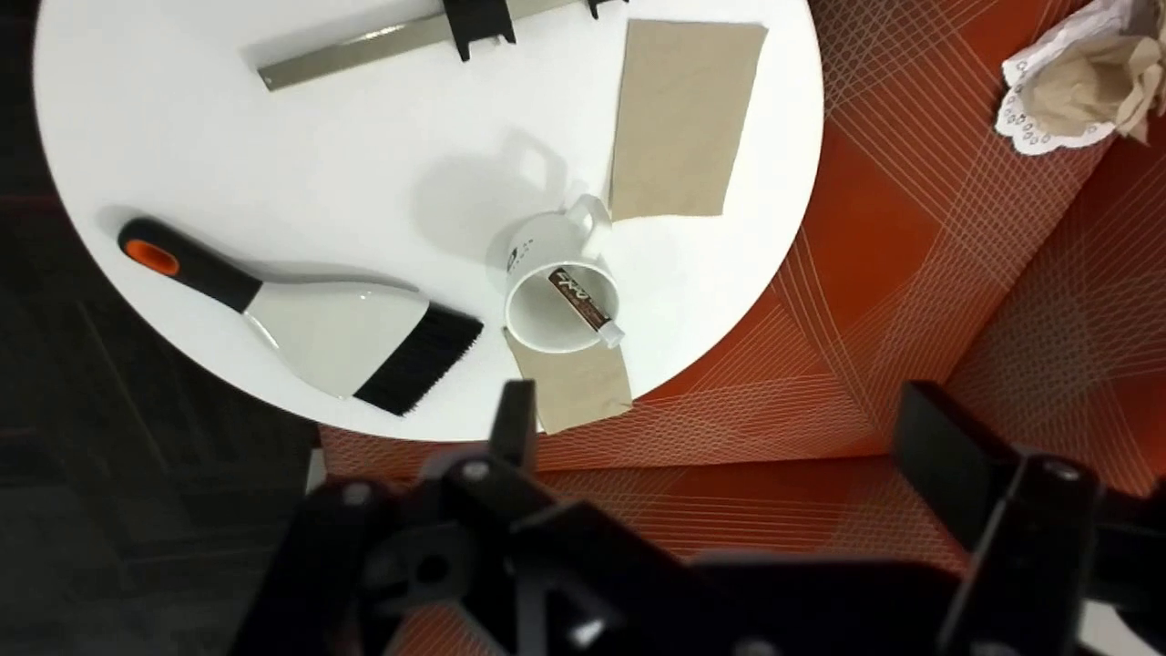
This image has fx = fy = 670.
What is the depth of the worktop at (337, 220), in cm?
55.5
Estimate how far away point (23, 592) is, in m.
1.70
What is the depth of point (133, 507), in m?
1.56
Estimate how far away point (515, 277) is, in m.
0.51
